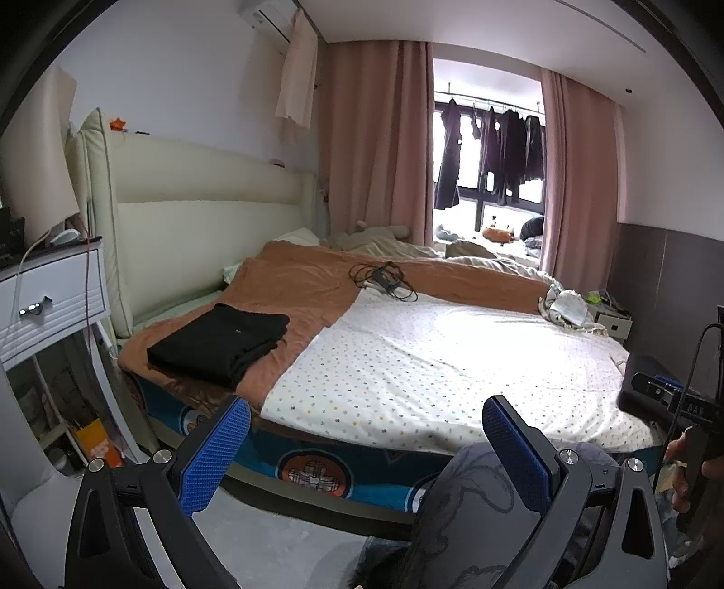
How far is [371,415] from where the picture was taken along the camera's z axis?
46.5 cm

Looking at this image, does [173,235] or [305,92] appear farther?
[305,92]

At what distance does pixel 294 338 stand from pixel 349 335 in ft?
0.513

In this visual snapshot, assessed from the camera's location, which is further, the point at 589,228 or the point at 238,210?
the point at 589,228

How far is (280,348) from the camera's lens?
670mm

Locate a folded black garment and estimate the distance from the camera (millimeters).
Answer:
(222, 342), 561 millimeters

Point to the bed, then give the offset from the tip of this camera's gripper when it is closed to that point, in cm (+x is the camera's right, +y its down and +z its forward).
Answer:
[317, 471], offset (-9.4, 28.7, 36.9)

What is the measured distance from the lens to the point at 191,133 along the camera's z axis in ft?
2.863

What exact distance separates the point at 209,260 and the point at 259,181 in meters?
0.641

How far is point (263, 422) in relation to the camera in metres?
0.471

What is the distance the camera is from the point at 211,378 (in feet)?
1.553

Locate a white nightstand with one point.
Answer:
(50, 295)

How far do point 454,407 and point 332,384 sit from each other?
252 mm

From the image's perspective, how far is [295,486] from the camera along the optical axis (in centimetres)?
54.5

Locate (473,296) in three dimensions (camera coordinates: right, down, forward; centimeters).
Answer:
(52.2, -8.2, 125.4)

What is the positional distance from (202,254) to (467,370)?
104.7 cm

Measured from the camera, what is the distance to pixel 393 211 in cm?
198.9

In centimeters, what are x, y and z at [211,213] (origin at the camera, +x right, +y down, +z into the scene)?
(-66.0, -43.6, 101.8)

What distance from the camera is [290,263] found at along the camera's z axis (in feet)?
4.190

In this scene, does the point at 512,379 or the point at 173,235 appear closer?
the point at 512,379
